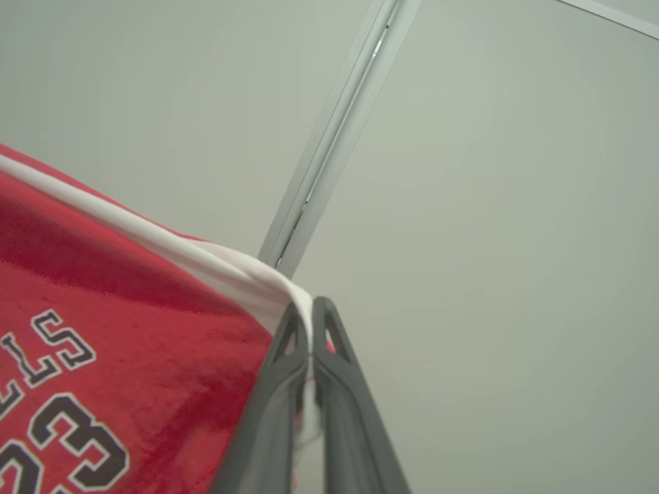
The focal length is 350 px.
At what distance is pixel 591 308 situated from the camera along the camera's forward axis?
553 mm

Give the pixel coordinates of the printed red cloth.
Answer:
(9, 333)

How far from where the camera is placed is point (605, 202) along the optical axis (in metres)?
0.561

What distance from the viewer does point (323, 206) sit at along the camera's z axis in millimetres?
600

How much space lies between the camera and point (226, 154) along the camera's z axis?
0.619 m

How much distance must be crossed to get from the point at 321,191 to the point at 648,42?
0.552m

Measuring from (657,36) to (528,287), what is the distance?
0.432 m

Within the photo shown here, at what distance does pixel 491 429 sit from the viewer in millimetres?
557

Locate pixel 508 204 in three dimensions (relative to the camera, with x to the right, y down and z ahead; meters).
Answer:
(0.281, -0.066, 0.575)

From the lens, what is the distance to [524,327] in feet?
1.843

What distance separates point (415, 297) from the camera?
1.907 feet

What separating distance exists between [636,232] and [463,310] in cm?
28.1

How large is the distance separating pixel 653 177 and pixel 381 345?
1.598 ft

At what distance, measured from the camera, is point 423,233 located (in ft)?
1.921

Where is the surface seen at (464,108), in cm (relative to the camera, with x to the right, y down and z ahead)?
(21.4, -22.0, 58.9)
